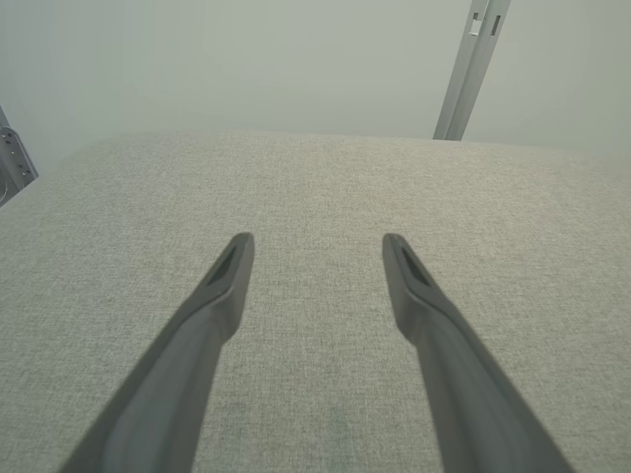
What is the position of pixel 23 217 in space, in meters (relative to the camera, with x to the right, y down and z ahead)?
(-0.262, -0.017, 0.275)

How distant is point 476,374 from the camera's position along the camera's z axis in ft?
0.205

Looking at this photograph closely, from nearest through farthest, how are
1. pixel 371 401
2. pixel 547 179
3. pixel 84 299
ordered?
1. pixel 371 401
2. pixel 84 299
3. pixel 547 179

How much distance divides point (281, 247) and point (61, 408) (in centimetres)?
15.6

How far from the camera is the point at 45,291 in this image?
0.679 feet

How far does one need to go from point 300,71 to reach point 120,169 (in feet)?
1.464

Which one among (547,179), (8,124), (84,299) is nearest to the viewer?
(84,299)

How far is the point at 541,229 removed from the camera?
10.85 inches

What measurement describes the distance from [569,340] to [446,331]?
186 mm

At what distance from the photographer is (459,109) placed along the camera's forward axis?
0.711 meters

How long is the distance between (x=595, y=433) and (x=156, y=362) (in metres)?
0.216

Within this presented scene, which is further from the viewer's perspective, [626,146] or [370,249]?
[626,146]

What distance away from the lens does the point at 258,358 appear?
0.181m

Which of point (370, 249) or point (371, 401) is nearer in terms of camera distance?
point (371, 401)

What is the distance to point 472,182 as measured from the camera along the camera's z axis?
0.331 meters

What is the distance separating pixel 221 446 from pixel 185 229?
0.159 metres

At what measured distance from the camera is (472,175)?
13.63 inches

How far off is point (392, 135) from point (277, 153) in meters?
0.451

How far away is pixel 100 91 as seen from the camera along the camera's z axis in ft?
2.150

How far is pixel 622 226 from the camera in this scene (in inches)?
11.33

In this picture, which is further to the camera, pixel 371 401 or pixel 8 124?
pixel 8 124

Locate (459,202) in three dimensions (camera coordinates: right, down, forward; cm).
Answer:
(13.6, -3.3, 30.1)

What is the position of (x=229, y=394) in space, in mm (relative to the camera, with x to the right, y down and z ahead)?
(-44, 81, 167)
